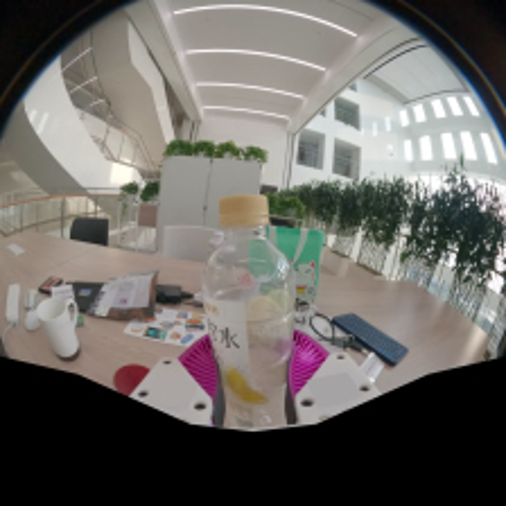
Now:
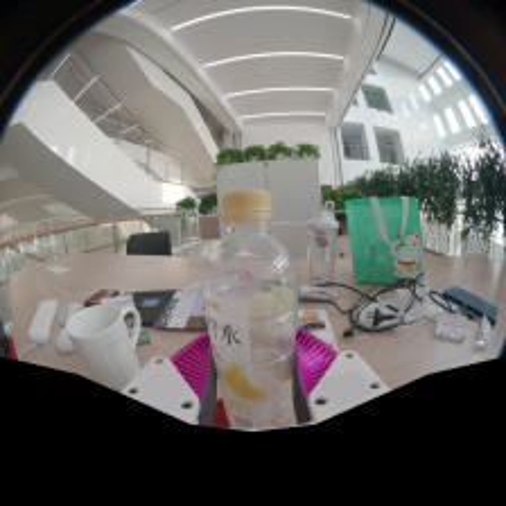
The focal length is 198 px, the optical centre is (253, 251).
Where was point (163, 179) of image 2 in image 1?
[115, 158]
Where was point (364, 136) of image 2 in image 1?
[323, 146]
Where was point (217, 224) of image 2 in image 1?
[156, 213]
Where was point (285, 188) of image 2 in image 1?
[226, 187]
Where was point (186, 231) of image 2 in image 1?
[126, 215]
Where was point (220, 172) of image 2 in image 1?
[166, 162]
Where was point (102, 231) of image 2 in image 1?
[52, 204]
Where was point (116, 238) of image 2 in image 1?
[63, 213]
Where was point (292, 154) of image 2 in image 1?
[239, 155]
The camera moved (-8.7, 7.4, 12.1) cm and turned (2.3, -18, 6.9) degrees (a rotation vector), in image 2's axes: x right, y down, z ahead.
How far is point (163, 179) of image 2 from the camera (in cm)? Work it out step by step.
Same point in image 1: (115, 158)
Lens distortion: too large to triangulate
Depth by eye ≈ 476.5 cm
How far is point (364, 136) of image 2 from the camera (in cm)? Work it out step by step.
Same point in image 1: (323, 146)
Lens distortion: too large to triangulate
Depth by eye ≈ 500.5 cm
